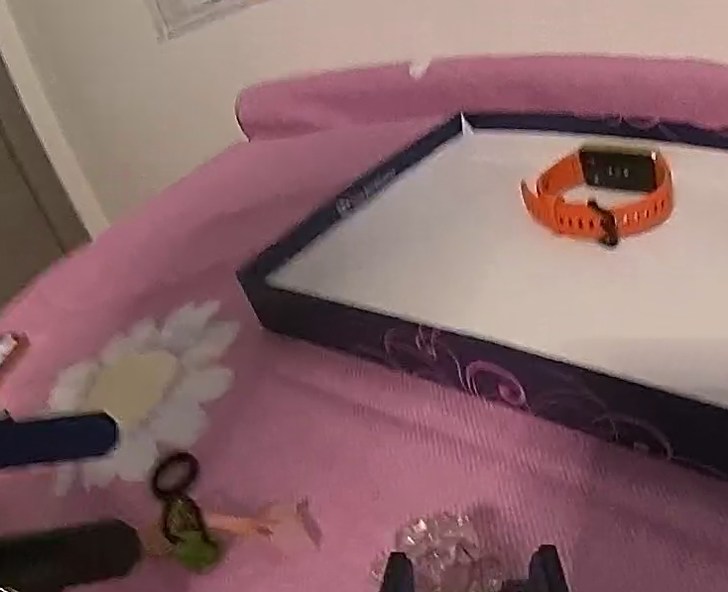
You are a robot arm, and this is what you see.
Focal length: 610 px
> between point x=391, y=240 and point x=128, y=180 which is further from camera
Point x=128, y=180.
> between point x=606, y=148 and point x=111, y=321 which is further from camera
Point x=111, y=321.
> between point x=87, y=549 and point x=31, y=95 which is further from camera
Point x=31, y=95.
